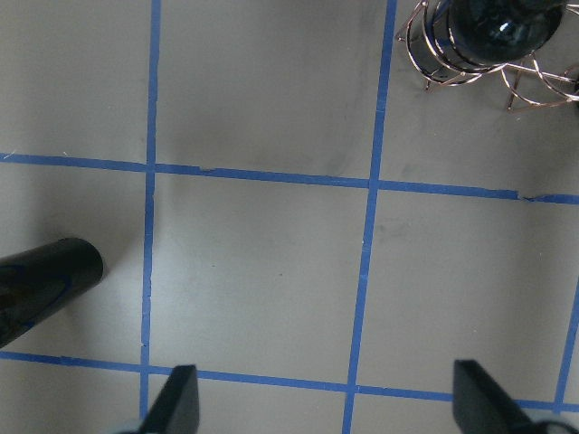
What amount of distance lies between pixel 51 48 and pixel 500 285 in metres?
0.550

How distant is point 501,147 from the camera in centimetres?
43.8

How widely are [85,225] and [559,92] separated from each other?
1.570ft

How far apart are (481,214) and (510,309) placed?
113mm

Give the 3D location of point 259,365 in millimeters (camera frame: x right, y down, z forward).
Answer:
(-42, 177, 488)

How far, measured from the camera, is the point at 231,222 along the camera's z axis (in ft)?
1.522

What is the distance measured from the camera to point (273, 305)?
476mm

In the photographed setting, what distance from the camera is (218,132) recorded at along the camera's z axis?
450 mm

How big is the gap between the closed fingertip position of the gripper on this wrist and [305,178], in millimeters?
309

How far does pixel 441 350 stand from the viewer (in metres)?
0.474

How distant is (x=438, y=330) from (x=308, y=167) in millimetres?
234

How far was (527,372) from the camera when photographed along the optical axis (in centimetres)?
47.3

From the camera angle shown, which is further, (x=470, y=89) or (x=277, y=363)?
(x=277, y=363)

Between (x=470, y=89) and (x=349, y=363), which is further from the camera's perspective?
(x=349, y=363)

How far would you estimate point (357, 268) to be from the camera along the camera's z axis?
1.525ft

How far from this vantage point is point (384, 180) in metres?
0.449

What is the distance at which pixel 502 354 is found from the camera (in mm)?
472

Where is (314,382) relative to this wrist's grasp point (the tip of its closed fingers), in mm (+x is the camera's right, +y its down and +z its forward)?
(12, 135, 328)

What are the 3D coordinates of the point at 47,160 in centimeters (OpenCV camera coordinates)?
(-27.5, -6.0, 46.3)

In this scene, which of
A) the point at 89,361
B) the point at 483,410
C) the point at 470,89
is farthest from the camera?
the point at 89,361

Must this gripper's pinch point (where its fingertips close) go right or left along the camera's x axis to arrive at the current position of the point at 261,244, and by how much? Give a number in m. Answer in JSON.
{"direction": "left", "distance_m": 0.048}

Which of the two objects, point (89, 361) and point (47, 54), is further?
point (89, 361)

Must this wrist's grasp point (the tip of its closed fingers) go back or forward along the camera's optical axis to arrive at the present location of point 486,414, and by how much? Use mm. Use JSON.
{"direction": "back", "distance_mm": 39}

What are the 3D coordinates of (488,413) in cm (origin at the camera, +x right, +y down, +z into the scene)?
(5.5, 5.7, 11.9)

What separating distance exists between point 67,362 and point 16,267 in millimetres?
193

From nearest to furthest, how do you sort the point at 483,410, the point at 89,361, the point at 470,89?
the point at 483,410 < the point at 470,89 < the point at 89,361

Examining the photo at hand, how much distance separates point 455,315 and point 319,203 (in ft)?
0.646
